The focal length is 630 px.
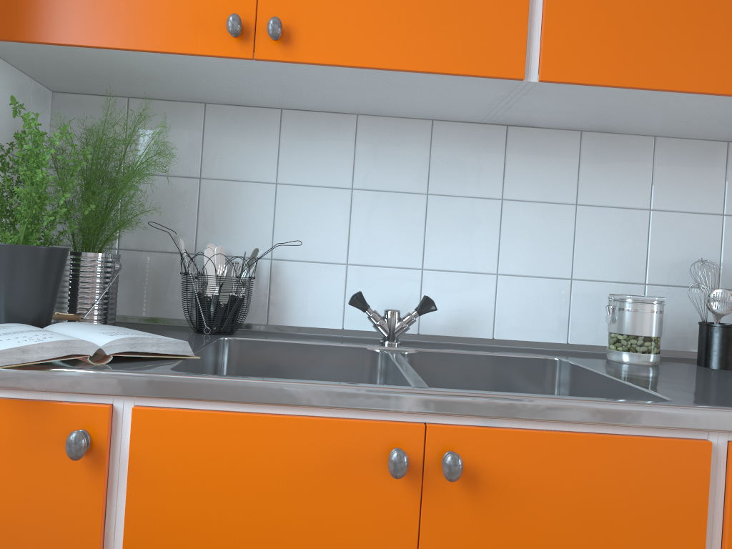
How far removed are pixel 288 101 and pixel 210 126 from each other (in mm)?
212

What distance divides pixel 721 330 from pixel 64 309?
4.62ft

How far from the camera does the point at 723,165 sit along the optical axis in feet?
5.21

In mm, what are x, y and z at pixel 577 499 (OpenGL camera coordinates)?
(327, -328, -897)

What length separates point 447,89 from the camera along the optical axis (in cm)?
131

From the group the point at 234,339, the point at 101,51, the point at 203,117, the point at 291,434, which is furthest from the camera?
the point at 203,117

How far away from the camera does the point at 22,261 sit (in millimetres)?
1065

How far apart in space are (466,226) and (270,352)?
0.58 meters

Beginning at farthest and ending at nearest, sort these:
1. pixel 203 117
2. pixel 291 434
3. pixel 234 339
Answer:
pixel 203 117
pixel 234 339
pixel 291 434

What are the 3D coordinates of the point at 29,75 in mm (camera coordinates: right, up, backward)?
(-708, 428, -1413)

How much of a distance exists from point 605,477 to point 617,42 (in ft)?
2.66

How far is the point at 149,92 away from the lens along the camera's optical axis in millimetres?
1492

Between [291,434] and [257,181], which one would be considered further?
[257,181]

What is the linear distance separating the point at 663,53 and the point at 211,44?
865 mm

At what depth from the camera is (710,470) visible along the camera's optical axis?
90 cm

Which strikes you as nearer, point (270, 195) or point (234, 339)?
point (234, 339)

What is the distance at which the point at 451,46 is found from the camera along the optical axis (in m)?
1.21

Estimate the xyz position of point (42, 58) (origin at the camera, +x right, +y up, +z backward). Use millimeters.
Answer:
(-616, 423, -1281)

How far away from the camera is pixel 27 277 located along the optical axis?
1.07 m

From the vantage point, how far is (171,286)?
1546mm

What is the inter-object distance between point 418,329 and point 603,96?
0.67 metres

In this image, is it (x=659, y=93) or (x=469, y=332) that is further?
(x=469, y=332)

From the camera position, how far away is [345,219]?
156 cm
